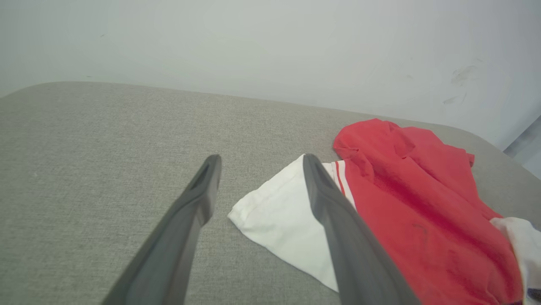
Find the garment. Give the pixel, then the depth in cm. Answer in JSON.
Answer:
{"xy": [414, 203], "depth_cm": 23.5}

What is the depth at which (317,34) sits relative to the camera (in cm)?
52.5

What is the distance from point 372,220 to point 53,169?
1.126 feet

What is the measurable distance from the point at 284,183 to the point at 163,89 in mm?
330

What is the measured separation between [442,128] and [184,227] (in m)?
0.657

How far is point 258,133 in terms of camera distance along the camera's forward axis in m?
0.322

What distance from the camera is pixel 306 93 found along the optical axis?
0.623 metres

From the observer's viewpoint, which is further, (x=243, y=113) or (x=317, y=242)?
(x=243, y=113)

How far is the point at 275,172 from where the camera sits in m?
0.261

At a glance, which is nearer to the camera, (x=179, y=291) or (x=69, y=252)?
(x=179, y=291)

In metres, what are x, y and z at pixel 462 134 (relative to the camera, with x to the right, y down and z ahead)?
(0.513, -0.031, 0.521)

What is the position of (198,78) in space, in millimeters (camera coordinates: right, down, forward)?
(-193, -186, 564)

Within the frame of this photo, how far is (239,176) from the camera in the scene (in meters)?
0.246

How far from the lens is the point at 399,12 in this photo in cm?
50.8

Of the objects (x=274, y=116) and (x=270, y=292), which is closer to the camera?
(x=270, y=292)

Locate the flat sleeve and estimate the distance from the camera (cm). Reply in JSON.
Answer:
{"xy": [278, 216], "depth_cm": 21.0}

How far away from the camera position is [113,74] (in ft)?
1.760

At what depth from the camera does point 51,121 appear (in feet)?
0.883

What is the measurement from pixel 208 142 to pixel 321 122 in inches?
8.65
